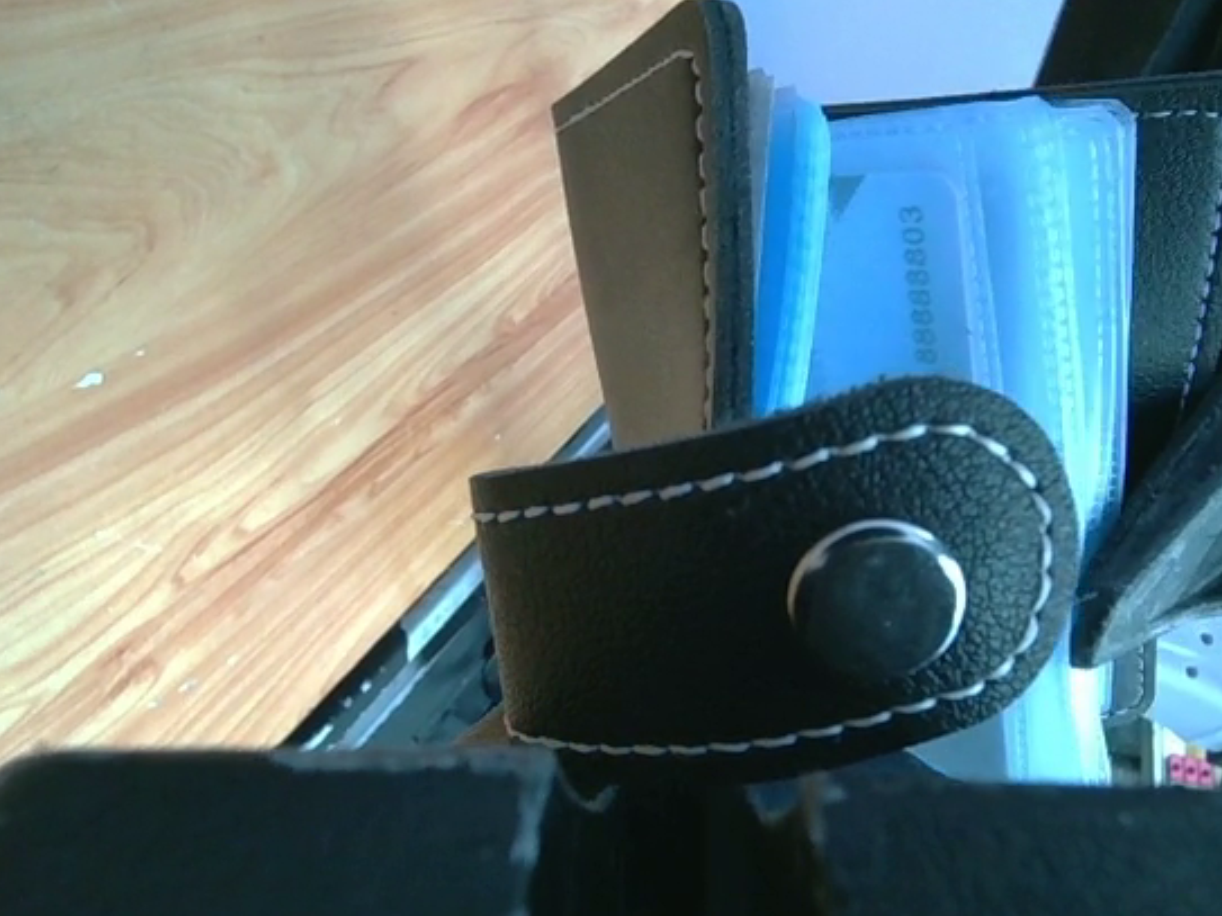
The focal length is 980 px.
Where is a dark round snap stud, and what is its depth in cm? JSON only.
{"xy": [876, 588], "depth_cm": 7.9}
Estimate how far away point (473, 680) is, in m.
0.423
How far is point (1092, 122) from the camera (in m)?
0.104
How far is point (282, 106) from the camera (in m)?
0.294
